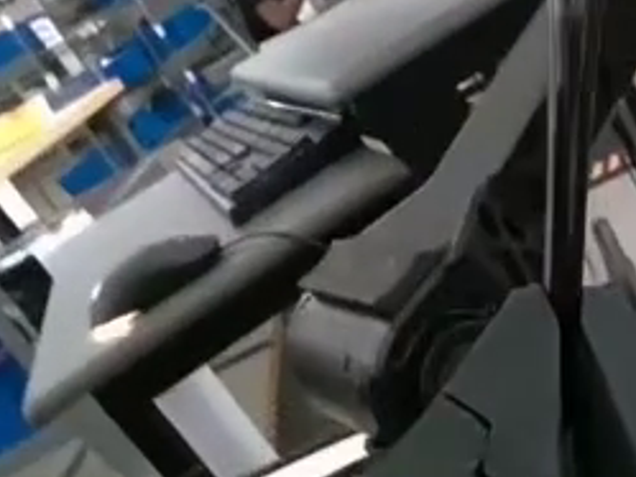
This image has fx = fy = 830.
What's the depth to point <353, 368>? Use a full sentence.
The range from the camera to point <353, 368> is 0.273 meters.
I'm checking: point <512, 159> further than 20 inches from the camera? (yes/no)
no
